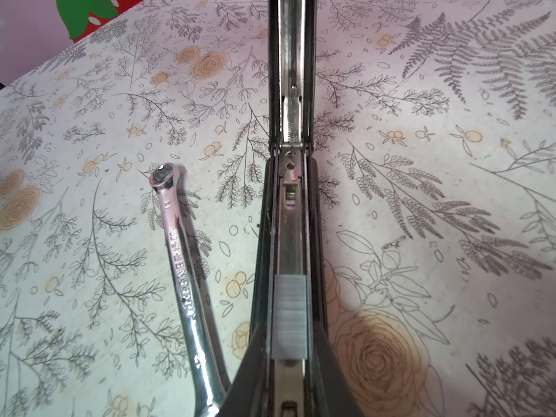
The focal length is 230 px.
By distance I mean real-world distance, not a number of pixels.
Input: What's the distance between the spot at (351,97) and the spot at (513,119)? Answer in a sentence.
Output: The actual distance between the spot at (351,97) and the spot at (513,119) is close to 3.8 inches.
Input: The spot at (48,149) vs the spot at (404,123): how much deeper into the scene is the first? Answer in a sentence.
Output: Subtracting the depth of the spot at (404,123) from that of the spot at (48,149) gives 3.7 inches.
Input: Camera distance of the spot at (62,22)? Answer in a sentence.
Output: From the lens, the spot at (62,22) is about 14.7 inches away.
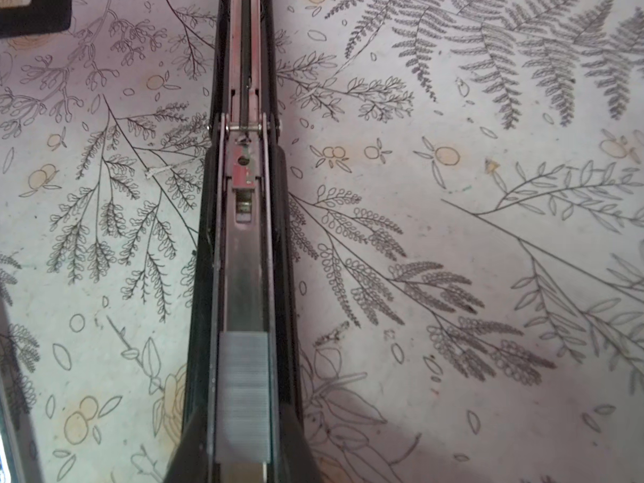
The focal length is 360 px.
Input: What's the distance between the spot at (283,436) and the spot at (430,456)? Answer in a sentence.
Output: The actual distance between the spot at (283,436) and the spot at (430,456) is close to 2.2 inches.
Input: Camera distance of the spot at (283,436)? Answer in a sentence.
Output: From the lens, the spot at (283,436) is about 2.9 inches away.
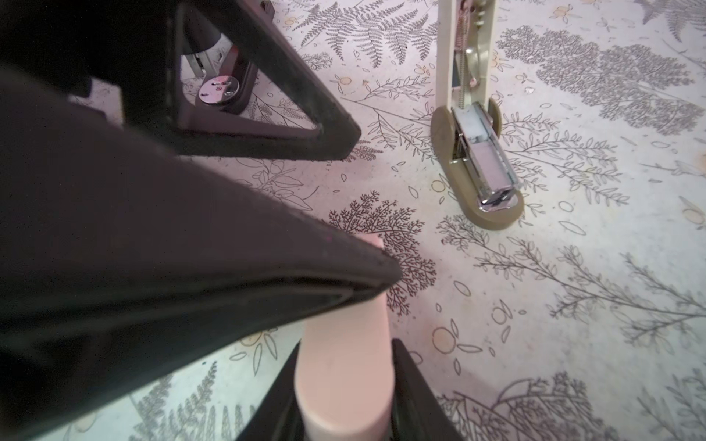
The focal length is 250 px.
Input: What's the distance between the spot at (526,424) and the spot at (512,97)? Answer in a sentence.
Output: The actual distance between the spot at (526,424) and the spot at (512,97) is close to 6.7 inches.
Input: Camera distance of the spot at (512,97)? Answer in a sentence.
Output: From the lens, the spot at (512,97) is about 6.5 inches away.
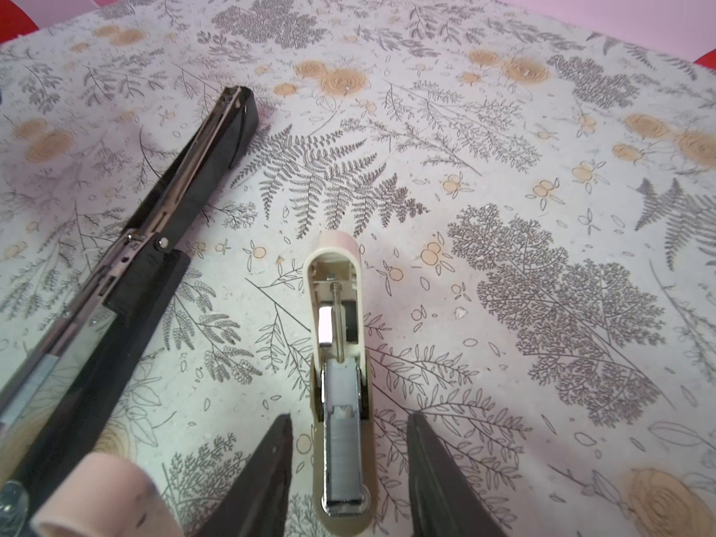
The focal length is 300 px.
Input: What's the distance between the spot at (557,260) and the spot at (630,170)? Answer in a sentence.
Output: The actual distance between the spot at (557,260) and the spot at (630,170) is close to 4.1 inches.
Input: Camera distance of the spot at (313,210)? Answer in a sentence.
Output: From the lens, the spot at (313,210) is about 8.3 inches away.
